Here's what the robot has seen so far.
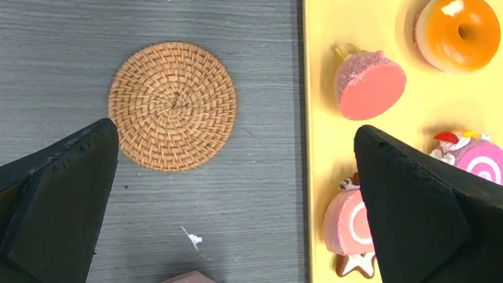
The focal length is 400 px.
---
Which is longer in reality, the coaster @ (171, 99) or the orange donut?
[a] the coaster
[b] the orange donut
a
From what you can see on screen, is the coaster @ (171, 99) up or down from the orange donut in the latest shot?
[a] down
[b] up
a
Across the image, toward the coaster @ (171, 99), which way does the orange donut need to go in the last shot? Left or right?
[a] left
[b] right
a
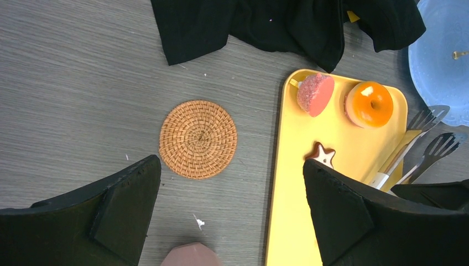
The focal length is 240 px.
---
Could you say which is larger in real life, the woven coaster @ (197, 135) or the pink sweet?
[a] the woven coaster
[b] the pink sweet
a
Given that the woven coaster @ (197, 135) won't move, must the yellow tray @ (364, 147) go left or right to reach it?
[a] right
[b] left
b
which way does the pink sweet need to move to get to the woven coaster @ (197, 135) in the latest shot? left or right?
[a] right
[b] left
b
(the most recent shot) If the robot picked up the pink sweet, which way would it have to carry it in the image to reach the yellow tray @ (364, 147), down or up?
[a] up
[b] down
b
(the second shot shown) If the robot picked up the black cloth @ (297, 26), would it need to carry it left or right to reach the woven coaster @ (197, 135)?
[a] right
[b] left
b
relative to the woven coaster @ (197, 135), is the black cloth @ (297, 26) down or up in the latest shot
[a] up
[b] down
a
